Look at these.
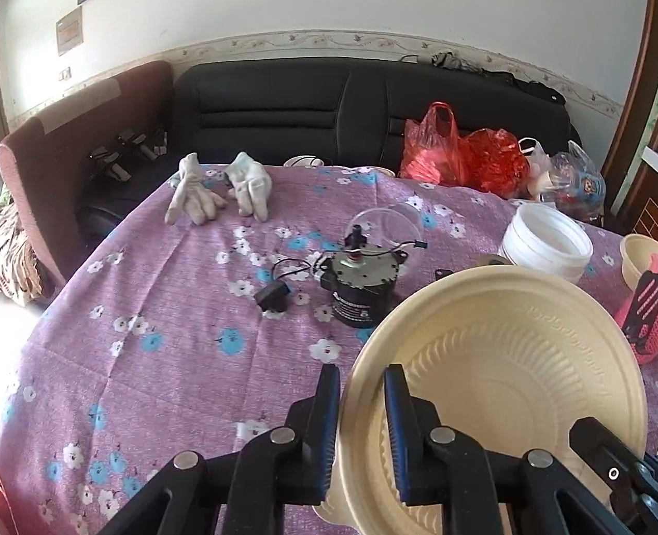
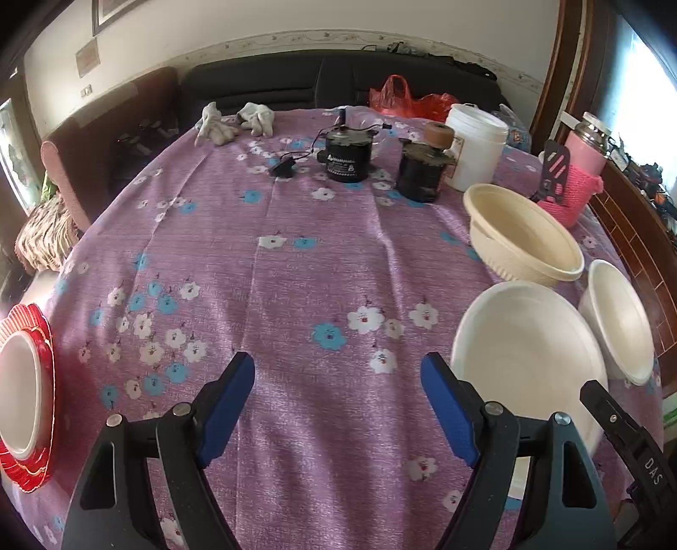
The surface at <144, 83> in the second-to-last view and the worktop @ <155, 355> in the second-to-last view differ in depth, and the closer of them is the worktop @ <155, 355> in the second-to-last view.
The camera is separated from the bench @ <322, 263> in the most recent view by 23cm.
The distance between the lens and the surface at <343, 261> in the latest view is 23cm.
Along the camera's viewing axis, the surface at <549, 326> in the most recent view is 15cm out.
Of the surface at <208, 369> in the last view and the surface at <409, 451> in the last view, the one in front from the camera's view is the surface at <409, 451> in the last view.
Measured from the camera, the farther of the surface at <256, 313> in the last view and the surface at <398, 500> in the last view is the surface at <256, 313> in the last view.
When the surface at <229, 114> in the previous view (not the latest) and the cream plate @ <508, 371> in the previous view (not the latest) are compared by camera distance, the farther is the surface at <229, 114> in the previous view (not the latest).
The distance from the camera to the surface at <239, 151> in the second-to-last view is 125cm.
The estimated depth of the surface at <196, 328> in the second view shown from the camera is 19cm.
